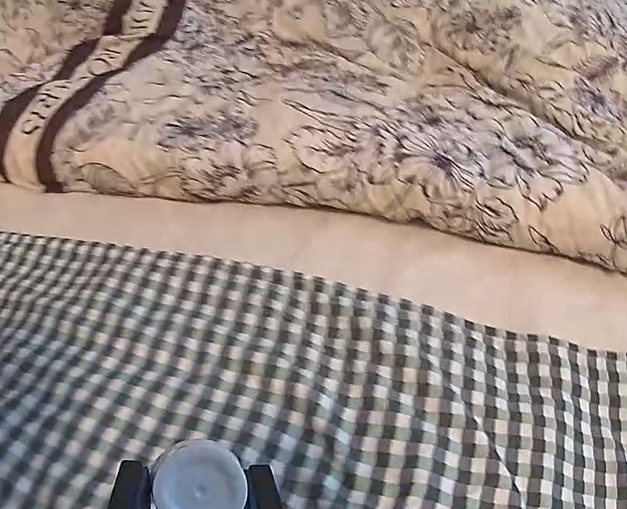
Camera-to-spot at (x=164, y=393) range in inches?
=> About 13.4 inches
Camera-to-spot at (x=449, y=180) range in inches?
=> About 19.0 inches
Camera-to-spot at (x=455, y=168) range in inches?
=> About 19.2 inches
Camera-to-spot at (x=88, y=238) range in inches?
=> About 19.7 inches
Camera-to-spot at (x=211, y=457) range in inches?
=> About 4.3 inches
Camera-to-spot at (x=74, y=20) range in inches?
=> About 29.5 inches
